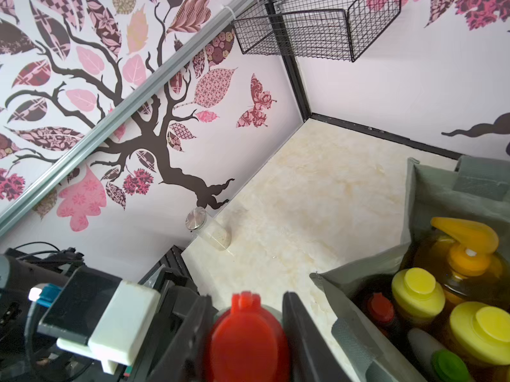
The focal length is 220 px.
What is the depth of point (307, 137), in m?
0.825
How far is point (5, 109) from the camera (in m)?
0.437
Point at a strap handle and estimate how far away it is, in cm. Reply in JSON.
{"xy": [486, 175], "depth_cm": 23.0}
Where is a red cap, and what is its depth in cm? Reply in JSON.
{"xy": [381, 310], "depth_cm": 28.3}
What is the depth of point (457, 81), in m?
0.464
